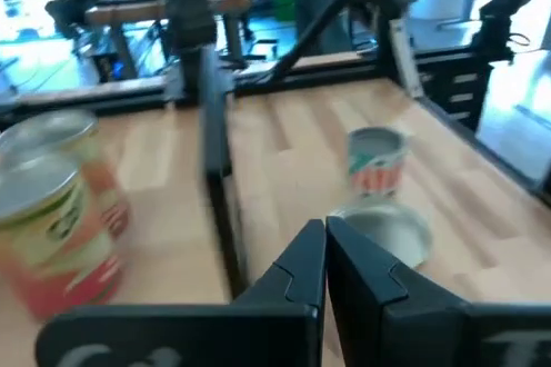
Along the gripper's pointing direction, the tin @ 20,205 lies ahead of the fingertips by 0.08 m.
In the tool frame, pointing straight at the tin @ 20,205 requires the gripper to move down.
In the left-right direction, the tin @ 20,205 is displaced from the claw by 0.16 m left.
